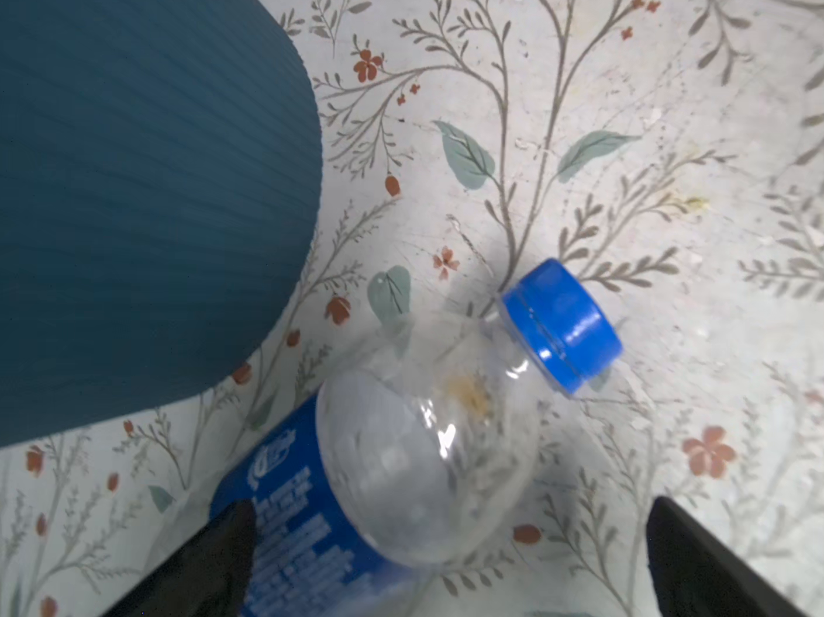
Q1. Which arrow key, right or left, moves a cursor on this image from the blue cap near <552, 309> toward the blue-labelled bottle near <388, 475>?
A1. left

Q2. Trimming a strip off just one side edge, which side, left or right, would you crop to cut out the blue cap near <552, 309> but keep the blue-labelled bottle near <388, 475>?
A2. right

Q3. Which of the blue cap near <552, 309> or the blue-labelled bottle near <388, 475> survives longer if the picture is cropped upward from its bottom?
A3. the blue cap

